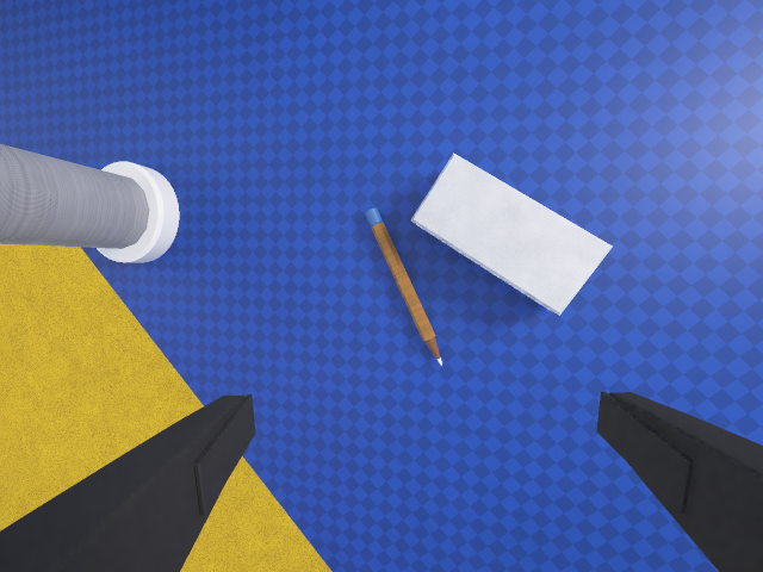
You're looking through the wrist camera. How would you move to aim straight at the block at (509,234), in cm?

Right 6.8cm; up 4.1cm

Check whether the spot at (264,457) lies right of the TCP.

No

Side of the spot at (718,286) with respect to the end effector: left or right?

Right

How far in front of the end effector tip, along its axis, is the block at (509,234), in cm?

14.0cm

Left or right: where is the spot at (464,57) relative to the jaws?

Right

tcp to the pencil at (403,280) along the approach axis, how far
Give it in cm.

17.6cm

Distance from the jaw tips to the spot at (464,57) along the approach axis, in cm?

19.7cm

